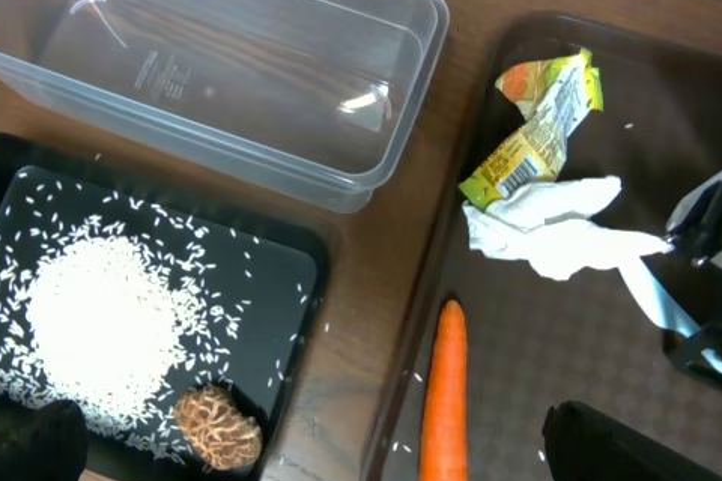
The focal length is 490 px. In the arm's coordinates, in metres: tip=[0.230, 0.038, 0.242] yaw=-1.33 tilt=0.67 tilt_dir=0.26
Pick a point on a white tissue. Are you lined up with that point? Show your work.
White tissue: pixel (534, 229)
Going straight down, the gripper lands at: (322, 378)
Offset right in the picture ≈ 0.141 m
Offset up in the picture ≈ 0.099 m
Picture right, in the arm's axes = (cos(yaw), sin(yaw)) = (cos(-1.33), sin(-1.33)) = (0.238, -0.971)
Picture up, in the arm's axes = (-sin(yaw), cos(yaw)) = (0.971, 0.238)
Move = offset right · picture right + offset up · picture up = 0.141 · (0.238, -0.971) + 0.099 · (0.971, 0.238) = (0.130, -0.113) m
New position = tip + move = (0.230, 0.038) + (0.130, -0.113) = (0.360, -0.075) m
Length of the move = √(0.130² + (-0.113)²) = 0.172 m
Lined up (within 0.02 m)? 0.172 ≥ 0.02, so no
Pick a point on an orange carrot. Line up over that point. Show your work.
Orange carrot: pixel (444, 465)
Going straight down, the gripper lands at: (322, 378)
Offset right in the picture ≈ 0.077 m
Offset up in the picture ≈ -0.051 m
Picture right, in the arm's axes = (cos(yaw), sin(yaw)) = (cos(-1.33), sin(-1.33)) = (0.238, -0.971)
Picture up, in the arm's axes = (-sin(yaw), cos(yaw)) = (0.971, 0.238)
Move = offset right · picture right + offset up · picture up = 0.077 · (0.238, -0.971) + (-0.051) · (0.971, 0.238) = (-0.031, -0.087) m
New position = tip + move = (0.230, 0.038) + (-0.031, -0.087) = (0.199, -0.049) m
Length of the move = √((-0.031)² + (-0.087)²) = 0.092 m
Lined up already (within 0.02 m)? 0.092 ≥ 0.02, so no
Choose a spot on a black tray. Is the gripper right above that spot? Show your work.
Black tray: pixel (564, 337)
Going straight down, the gripper lands at: (322, 378)
Offset right in the picture ≈ 0.170 m
Offset up in the picture ≈ 0.029 m
Picture right, in the arm's axes = (cos(yaw), sin(yaw)) = (cos(-1.33), sin(-1.33)) = (0.238, -0.971)
Picture up, in the arm's axes = (-sin(yaw), cos(yaw)) = (0.971, 0.238)
Move = offset right · picture right + offset up · picture up = 0.170 · (0.238, -0.971) + 0.029 · (0.971, 0.238) = (0.069, -0.158) m
New position = tip + move = (0.230, 0.038) + (0.069, -0.158) = (0.299, -0.120) m
Length of the move = √(0.069² + (-0.158)²) = 0.172 m
Lined up (within 0.02 m)? 0.172 ≥ 0.02, so no
